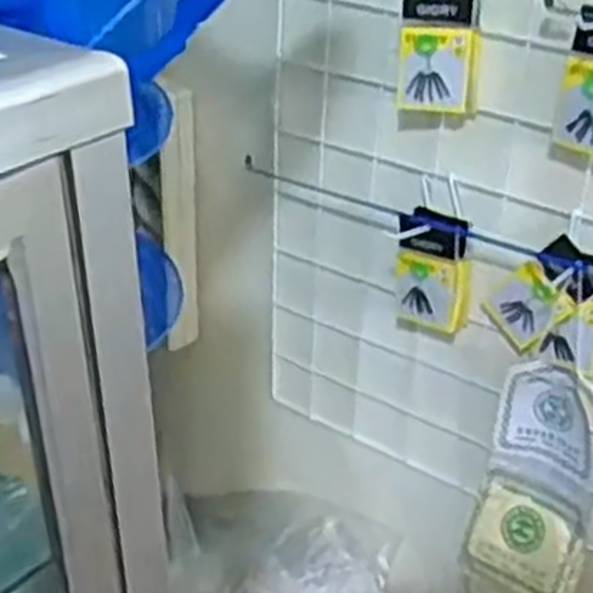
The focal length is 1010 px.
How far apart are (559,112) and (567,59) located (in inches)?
1.39

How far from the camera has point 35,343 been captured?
0.386 metres

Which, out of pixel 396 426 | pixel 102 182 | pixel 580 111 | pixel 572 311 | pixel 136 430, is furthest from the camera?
pixel 396 426

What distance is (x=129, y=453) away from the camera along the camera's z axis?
1.490ft

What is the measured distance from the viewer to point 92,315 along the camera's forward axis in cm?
41.0

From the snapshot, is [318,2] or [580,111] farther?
[318,2]

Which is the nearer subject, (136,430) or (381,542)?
(136,430)

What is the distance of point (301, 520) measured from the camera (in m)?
1.004

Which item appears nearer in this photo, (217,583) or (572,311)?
(572,311)

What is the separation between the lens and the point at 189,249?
954mm

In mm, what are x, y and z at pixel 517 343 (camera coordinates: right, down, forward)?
(170, 36, 779)

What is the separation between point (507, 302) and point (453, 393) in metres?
0.118

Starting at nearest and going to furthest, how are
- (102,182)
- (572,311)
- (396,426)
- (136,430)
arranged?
(102,182), (136,430), (572,311), (396,426)

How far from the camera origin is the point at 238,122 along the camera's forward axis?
87.6cm

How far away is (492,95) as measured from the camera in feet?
2.385

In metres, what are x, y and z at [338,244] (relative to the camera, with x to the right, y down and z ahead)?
(0.036, -0.045, 0.868)

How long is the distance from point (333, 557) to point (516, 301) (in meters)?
0.346

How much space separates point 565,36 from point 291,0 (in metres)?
0.230

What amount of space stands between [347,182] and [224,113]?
0.438 ft

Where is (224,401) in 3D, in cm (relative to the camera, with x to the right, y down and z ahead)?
(-7.7, 11.2, 107.8)

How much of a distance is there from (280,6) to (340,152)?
0.125m

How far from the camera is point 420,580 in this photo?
3.280 ft

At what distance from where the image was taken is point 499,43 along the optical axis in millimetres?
709
